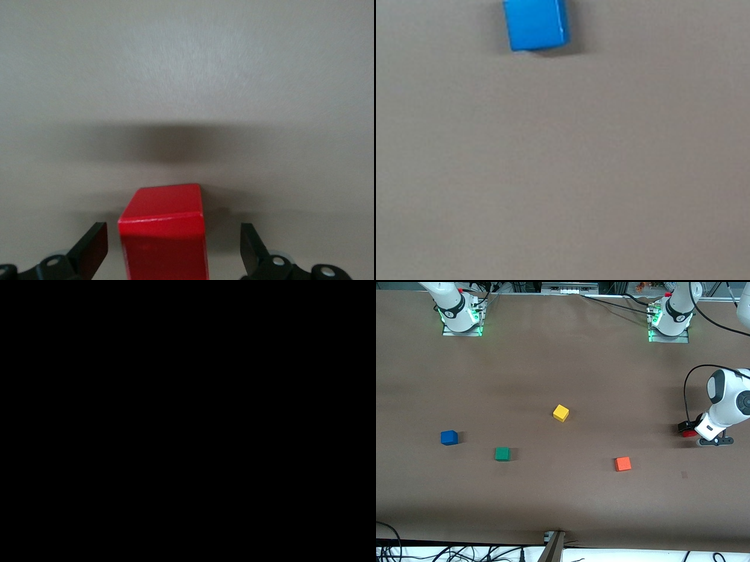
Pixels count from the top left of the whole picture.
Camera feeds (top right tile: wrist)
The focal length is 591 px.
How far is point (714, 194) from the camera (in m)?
0.621
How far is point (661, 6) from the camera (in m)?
0.577
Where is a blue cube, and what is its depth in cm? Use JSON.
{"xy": [536, 21], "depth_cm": 53.3}
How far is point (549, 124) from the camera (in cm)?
60.1
